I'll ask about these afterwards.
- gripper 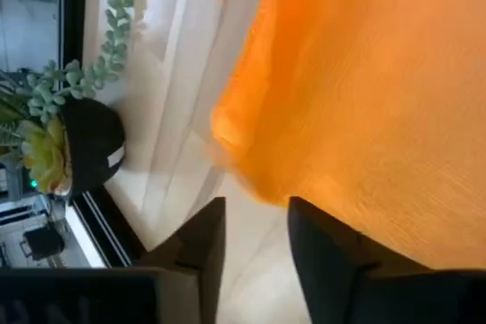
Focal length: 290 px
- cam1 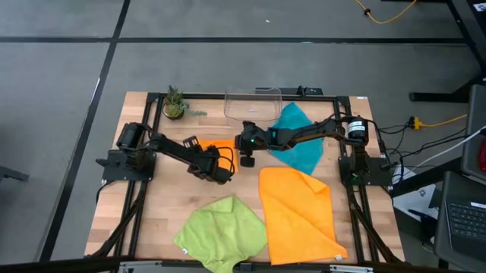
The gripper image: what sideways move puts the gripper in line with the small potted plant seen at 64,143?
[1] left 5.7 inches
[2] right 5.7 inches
[1] left 5.7 inches

